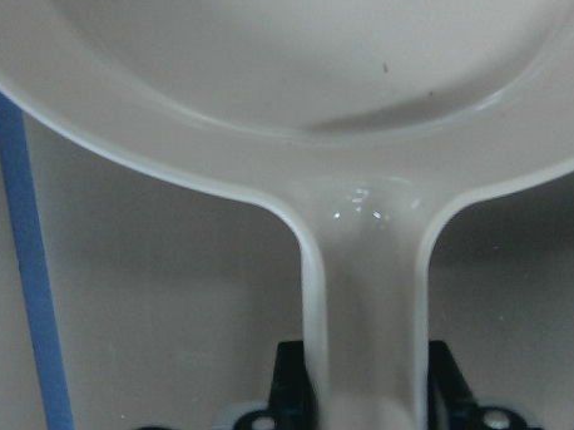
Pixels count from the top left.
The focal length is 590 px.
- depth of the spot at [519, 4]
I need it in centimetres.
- 18.0 centimetres
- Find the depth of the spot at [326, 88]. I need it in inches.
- 7.4 inches
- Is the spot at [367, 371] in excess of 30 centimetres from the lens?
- nope
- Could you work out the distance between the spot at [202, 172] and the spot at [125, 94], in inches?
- 1.9 inches
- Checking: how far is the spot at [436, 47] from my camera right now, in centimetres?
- 18.4 centimetres
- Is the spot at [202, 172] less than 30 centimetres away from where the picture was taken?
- yep
